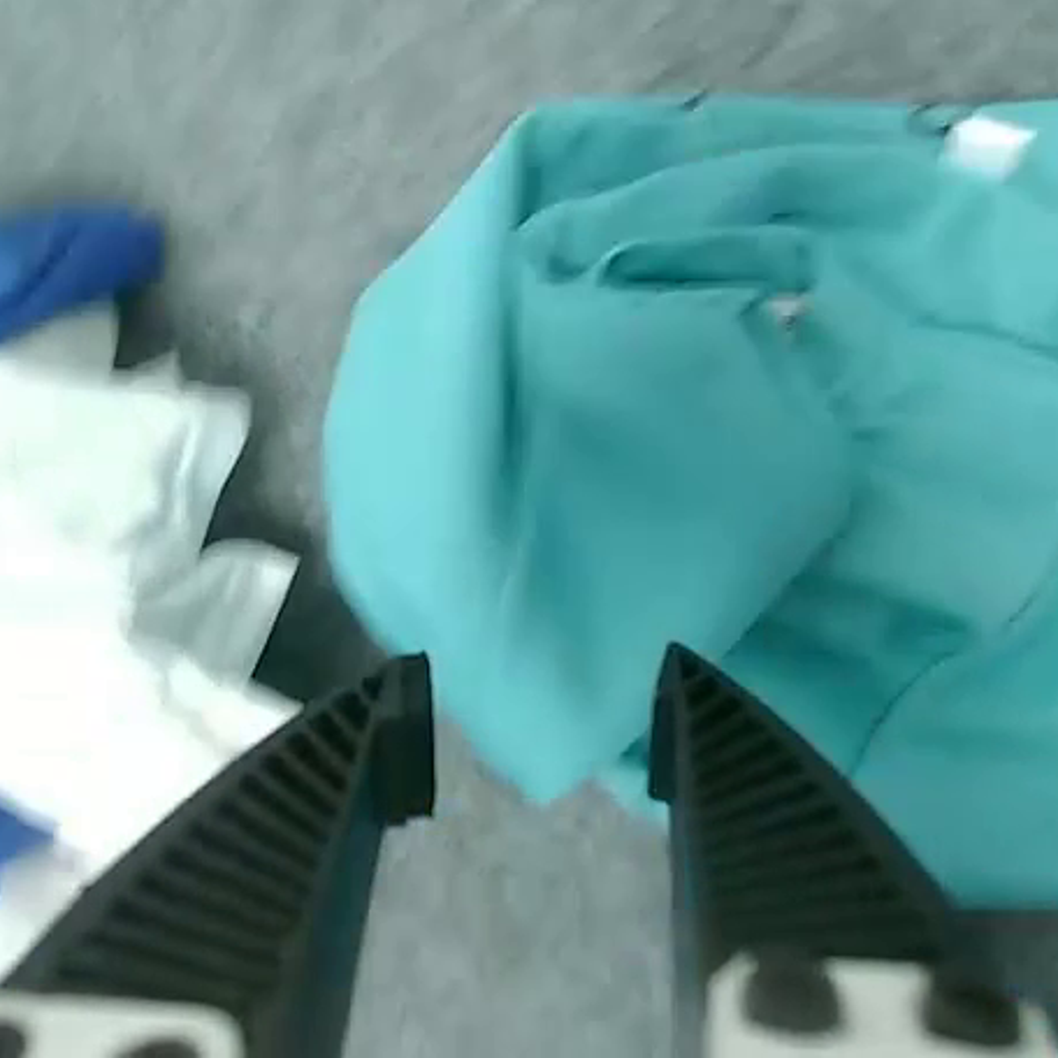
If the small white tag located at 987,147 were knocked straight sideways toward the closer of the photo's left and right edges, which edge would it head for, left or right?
right
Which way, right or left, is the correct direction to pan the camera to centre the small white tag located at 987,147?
right
